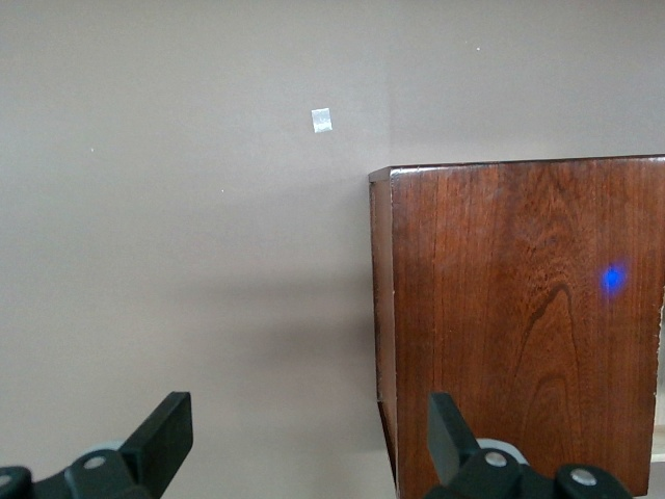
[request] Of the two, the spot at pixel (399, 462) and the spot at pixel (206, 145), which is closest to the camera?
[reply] the spot at pixel (399, 462)
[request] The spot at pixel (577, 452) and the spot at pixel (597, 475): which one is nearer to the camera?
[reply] the spot at pixel (597, 475)
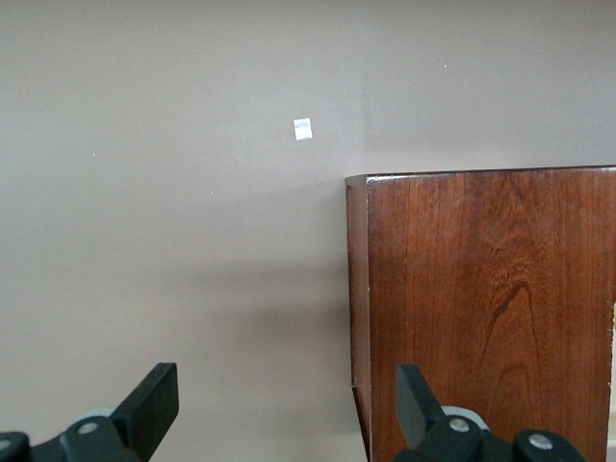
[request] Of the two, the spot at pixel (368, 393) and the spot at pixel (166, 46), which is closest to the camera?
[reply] the spot at pixel (368, 393)
